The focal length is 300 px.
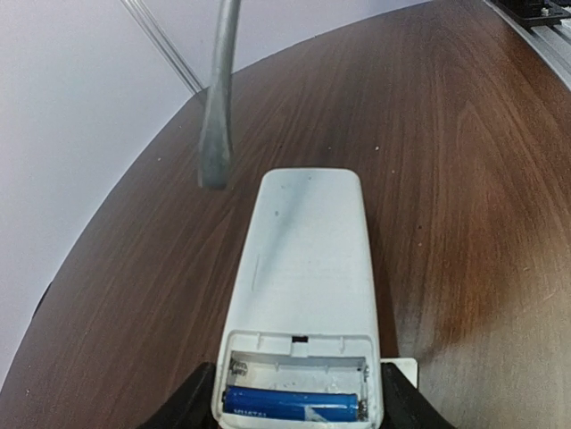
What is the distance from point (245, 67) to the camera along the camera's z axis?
2.105ft

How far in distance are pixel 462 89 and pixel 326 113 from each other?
12.8 cm

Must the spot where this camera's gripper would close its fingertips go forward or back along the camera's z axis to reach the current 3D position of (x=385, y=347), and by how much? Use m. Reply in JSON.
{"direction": "forward", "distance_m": 0.021}

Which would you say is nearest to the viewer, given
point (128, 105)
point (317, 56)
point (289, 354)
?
point (289, 354)

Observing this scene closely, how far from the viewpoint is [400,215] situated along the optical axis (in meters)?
0.154

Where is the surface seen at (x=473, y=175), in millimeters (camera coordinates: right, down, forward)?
(100, -27, 144)

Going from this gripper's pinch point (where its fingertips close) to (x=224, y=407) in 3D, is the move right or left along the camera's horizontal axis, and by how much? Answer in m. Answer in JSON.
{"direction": "left", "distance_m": 0.022}

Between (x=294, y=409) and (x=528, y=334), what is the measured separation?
0.091m

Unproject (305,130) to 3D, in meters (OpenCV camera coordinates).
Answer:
(0.012, -0.087, 0.269)

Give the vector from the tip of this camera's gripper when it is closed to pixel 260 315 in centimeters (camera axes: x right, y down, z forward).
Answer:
(-1.3, -2.1, 0.7)

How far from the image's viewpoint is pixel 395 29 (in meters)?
0.359

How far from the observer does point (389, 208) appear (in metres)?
0.161

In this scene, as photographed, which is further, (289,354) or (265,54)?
(265,54)

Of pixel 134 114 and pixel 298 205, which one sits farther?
pixel 134 114

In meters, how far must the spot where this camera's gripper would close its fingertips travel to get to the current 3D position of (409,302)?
0.060

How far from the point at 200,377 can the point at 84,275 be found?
0.364m

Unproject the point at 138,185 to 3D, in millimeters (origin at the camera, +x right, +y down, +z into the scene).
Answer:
(-251, -63, 441)

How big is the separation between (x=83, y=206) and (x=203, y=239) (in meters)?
0.474

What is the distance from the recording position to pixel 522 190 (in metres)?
0.122

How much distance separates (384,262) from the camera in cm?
14.2

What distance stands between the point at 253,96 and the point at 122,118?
0.393 m

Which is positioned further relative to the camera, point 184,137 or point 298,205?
point 184,137

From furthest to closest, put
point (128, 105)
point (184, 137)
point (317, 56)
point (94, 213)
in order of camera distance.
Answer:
point (128, 105) > point (94, 213) > point (184, 137) > point (317, 56)

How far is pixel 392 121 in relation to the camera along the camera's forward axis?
0.697 ft

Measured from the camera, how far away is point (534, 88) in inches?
6.19

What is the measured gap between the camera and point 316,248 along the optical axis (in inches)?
4.72

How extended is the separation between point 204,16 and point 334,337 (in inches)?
31.25
